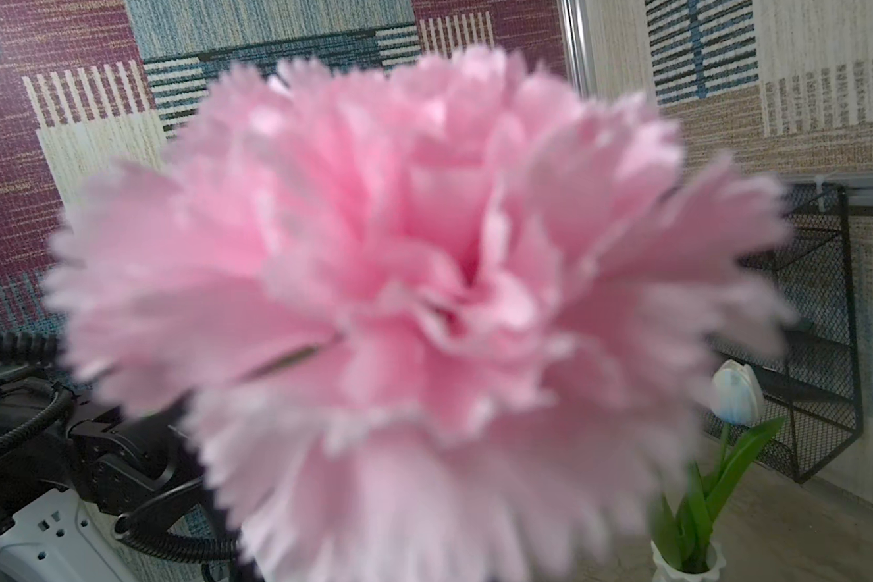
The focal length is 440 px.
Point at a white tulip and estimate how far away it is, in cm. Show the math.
Pixel: (737, 389)
Edge pixels: (735, 424), (740, 363)
Size in the image = sqrt((740 - 735)^2 + (424 - 363)^2) = 61 px
Actual size ≈ 4.3 cm
Distance = focal length * actual size / size in the image = 440 * 4.3 / 61 = 31.0 cm
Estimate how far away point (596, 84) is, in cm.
81.3
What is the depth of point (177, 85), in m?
0.616
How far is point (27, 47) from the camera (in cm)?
55.5
